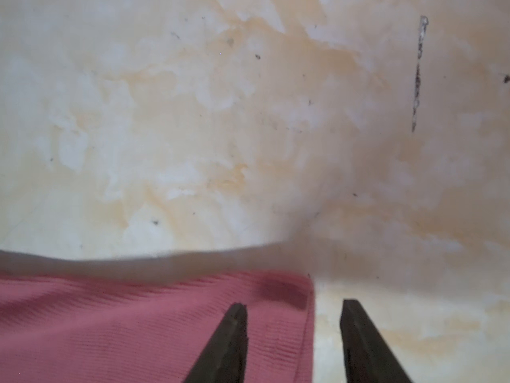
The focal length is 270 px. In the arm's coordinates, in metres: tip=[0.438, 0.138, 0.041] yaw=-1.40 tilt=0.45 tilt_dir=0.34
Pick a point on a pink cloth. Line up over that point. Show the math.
Pink cloth: pixel (48, 346)
Spot straight below the gripper: (294, 293)
Error right in the picture ≈ -0.119 m
Error up in the picture ≈ -0.030 m
Picture right, in the arm's axes = (cos(yaw), sin(yaw)) = (cos(-1.40), sin(-1.40)) = (0.170, -0.985)
Picture up, in the arm's axes = (-sin(yaw), cos(yaw)) = (0.985, 0.170)
Move = error right × picture right + error up × picture up = -0.119 × (0.170, -0.985) + (-0.030) × (0.985, 0.170) = (-0.050, 0.112) m
New position = tip + move = (0.438, 0.138) + (-0.050, 0.112) = (0.388, 0.250) m
Distance to move = √((-0.050)² + 0.112²) = 0.123 m
Already lined up (within 0.02 m)? 0.123 ≥ 0.02, so no
